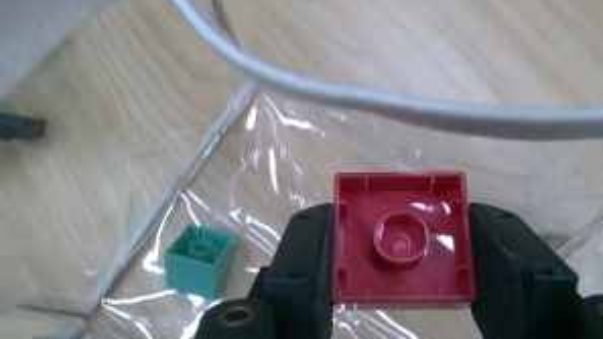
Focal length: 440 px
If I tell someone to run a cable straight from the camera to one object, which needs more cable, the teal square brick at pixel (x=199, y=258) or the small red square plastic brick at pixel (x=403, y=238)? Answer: the teal square brick
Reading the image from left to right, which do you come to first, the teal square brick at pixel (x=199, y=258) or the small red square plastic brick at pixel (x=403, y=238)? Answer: the teal square brick
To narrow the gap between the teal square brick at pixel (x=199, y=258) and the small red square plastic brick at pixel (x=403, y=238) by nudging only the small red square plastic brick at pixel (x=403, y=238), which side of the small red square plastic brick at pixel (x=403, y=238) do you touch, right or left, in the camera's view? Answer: right
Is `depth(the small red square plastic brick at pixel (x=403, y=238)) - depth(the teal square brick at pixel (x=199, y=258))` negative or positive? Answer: negative
